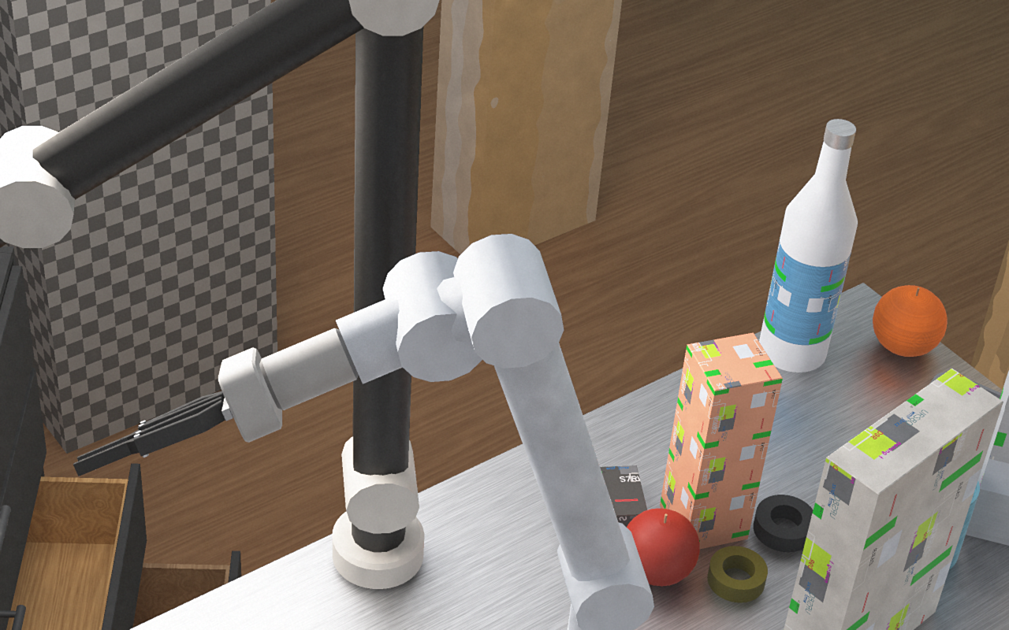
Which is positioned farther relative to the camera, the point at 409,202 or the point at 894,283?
the point at 894,283

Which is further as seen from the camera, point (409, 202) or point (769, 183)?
point (769, 183)

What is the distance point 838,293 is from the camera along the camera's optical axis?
6.609 feet

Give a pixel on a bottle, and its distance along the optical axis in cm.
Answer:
(812,260), 196.9 cm

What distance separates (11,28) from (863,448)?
1532mm

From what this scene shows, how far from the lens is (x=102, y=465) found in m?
1.393

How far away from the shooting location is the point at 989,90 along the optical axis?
13.787ft

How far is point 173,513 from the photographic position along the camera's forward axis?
3078 mm

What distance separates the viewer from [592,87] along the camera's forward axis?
3.502 metres

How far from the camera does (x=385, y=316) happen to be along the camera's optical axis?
4.603 ft

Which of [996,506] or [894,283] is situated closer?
[996,506]

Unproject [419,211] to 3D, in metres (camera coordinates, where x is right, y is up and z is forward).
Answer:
(-0.168, 0.206, 3.734)

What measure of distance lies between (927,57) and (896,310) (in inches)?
93.21

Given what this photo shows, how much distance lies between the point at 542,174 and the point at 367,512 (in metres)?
1.894

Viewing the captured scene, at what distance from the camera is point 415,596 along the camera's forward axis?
1.791m

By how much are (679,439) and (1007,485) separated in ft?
1.075

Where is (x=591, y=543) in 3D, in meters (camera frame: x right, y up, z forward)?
(0.071, -0.188, 1.541)

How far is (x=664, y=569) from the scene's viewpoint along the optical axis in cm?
177.9
